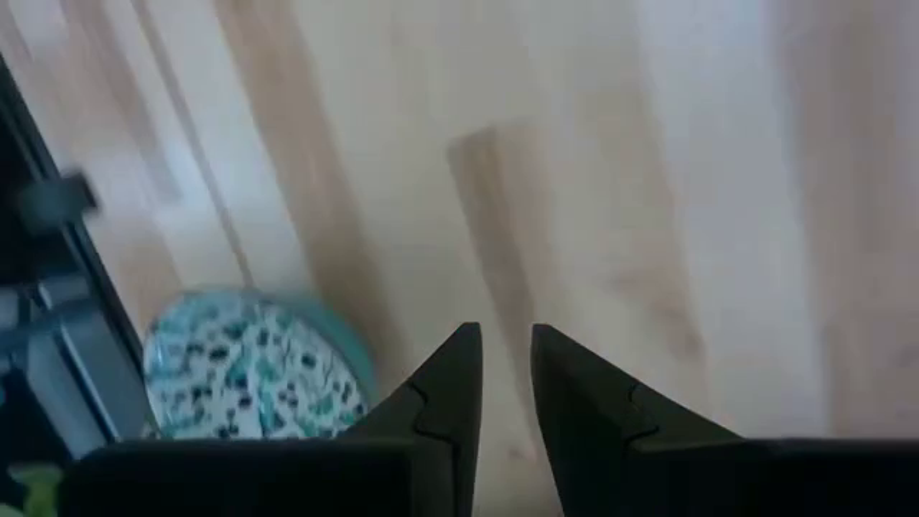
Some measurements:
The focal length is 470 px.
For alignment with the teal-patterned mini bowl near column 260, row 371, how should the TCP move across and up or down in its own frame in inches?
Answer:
Left 4.6 inches, then down 3.3 inches
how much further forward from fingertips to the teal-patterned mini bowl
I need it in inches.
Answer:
4.4 inches
